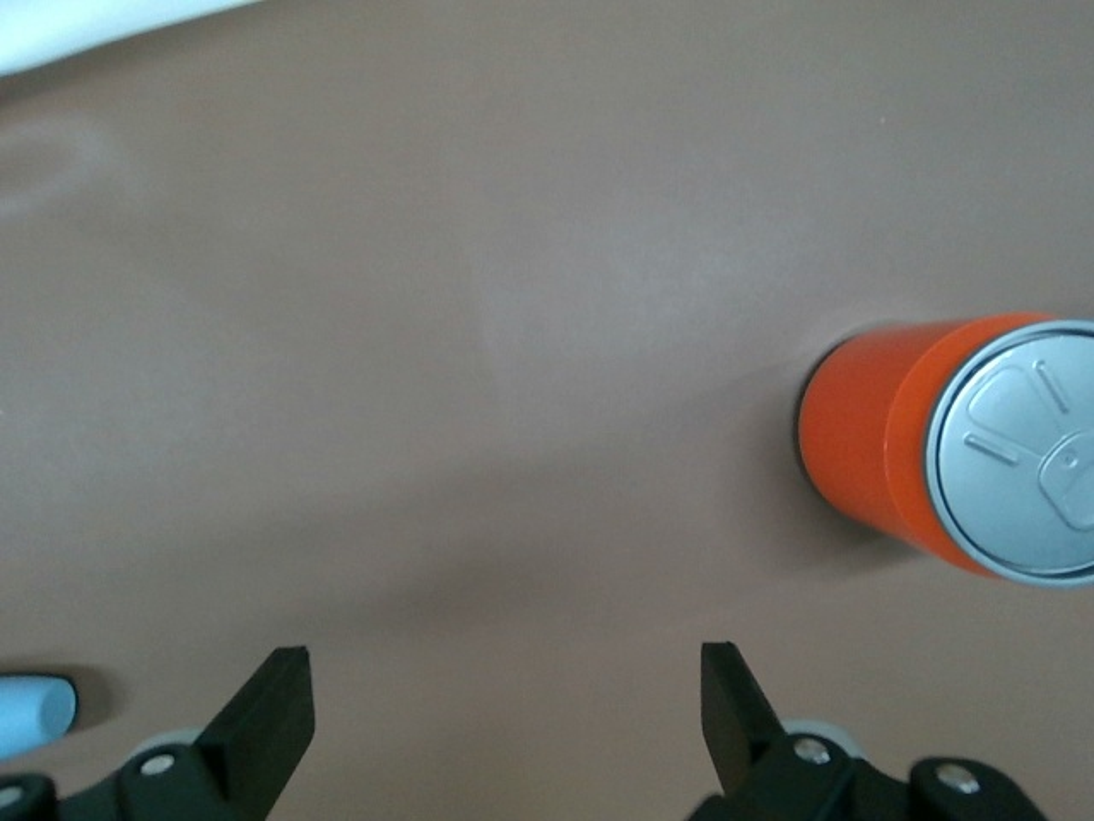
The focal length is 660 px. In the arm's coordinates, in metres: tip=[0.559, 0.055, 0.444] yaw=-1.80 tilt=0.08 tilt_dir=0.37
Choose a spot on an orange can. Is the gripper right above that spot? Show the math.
Orange can: pixel (947, 431)
Spot straight below the gripper: (556, 452)
Gap right in the picture ≈ 0.247 m
Gap up in the picture ≈ 0.033 m
Picture right, in the arm's axes = (cos(yaw), sin(yaw)) = (cos(-1.80), sin(-1.80)) = (-0.227, -0.974)
Picture up, in the arm's axes = (-sin(yaw), cos(yaw)) = (0.974, -0.227)
Move = gap right · picture right + gap up · picture up = 0.247 · (-0.227, -0.974) + 0.033 · (0.974, -0.227) = (-0.024, -0.248) m
Target = tip + move = (0.559, 0.055) + (-0.024, -0.248) = (0.535, -0.193) m
Length of the move = √((-0.024)² + (-0.248)²) = 0.249 m
Lined up (within 0.02 m)? 0.249 ≥ 0.02, so no
